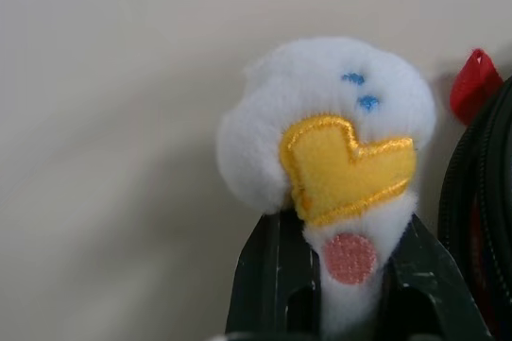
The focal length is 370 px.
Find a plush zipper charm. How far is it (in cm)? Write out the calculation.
Position in the image: (327, 130)
Endpoints: (217, 141), (410, 216)
Size in the image = sqrt((410 - 217)**2 + (216 - 141)**2) = 207 px
Real size ~ 3.9 cm
Distance = focal length * real size / size in the image = 370 * 3.9 / 207 = 7.0 cm
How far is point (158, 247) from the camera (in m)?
0.10
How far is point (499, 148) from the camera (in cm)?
10.5
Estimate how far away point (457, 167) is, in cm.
11.2
